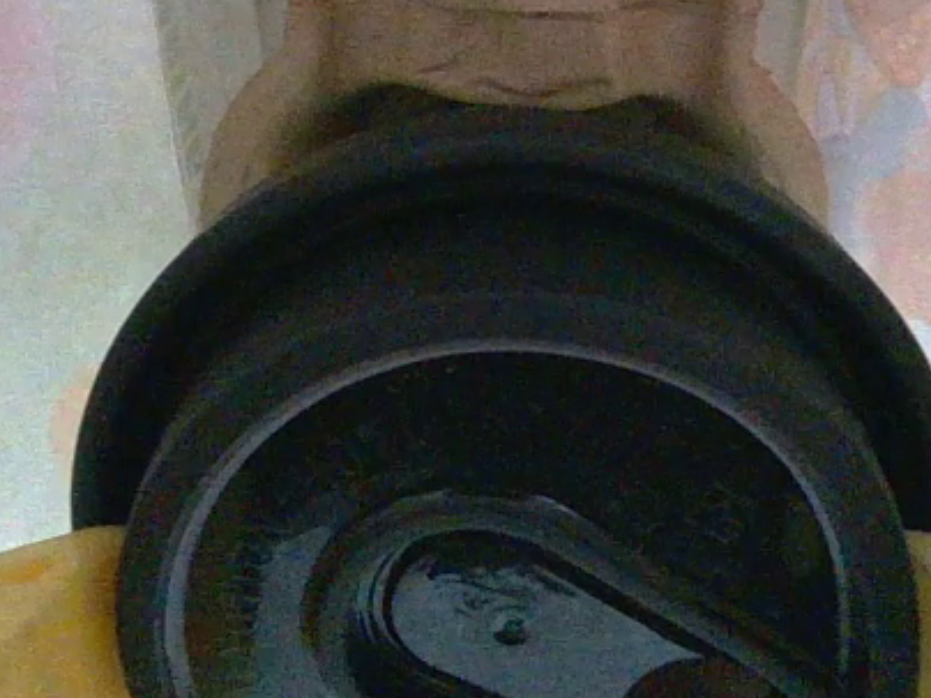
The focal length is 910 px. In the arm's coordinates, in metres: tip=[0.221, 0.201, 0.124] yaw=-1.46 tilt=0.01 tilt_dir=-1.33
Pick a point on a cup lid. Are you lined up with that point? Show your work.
Cup lid: at (528, 503)
Spot straight below the gripper: (510, 574)
Error right in the picture ≈ 0.002 m
Error up in the picture ≈ 0.016 m
Picture right, in the arm's axes = (cos(yaw), sin(yaw)) = (cos(-1.46), sin(-1.46)) = (0.111, -0.994)
Picture up, in the arm's axes = (-sin(yaw), cos(yaw)) = (0.994, 0.111)
Move = error right × picture right + error up × picture up = 0.002 × (0.111, -0.994) + 0.016 × (0.994, 0.111) = (0.016, 0.000) m
Goal = tip + move = (0.221, 0.201) + (0.016, 0.000) = (0.237, 0.201) m
Length of the move = √(0.016² + 0.000²) = 0.016 m
Lined up (within 0.02 m)? 0.016 < 0.02, so yes
